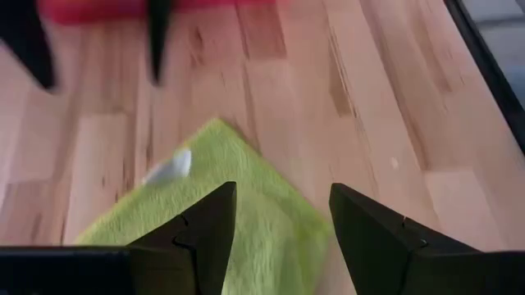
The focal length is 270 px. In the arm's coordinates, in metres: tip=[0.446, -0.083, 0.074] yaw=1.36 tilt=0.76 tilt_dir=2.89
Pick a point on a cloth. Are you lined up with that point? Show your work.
Cloth: pixel (283, 230)
Going straight down, the gripper lands at: (274, 225)
Offset right in the image ~ 0.007 m
Offset up in the image ~ -0.004 m
Image right, in the arm's axes = (cos(yaw), sin(yaw)) = (cos(1.36), sin(1.36)) = (0.209, 0.978)
Image up, in the arm's axes = (-sin(yaw), cos(yaw)) = (-0.978, 0.209)
Move = offset right * image right + offset up * image up = 0.007 * (0.209, 0.978) + (-0.004) * (-0.978, 0.209) = (0.005, 0.006) m
New position = tip + move = (0.446, -0.083) + (0.005, 0.006) = (0.451, -0.077) m
Length of the move = sqrt(0.005**2 + 0.006**2) = 0.008 m
Lined up (within 0.02 m)? 0.008 < 0.02, so yes
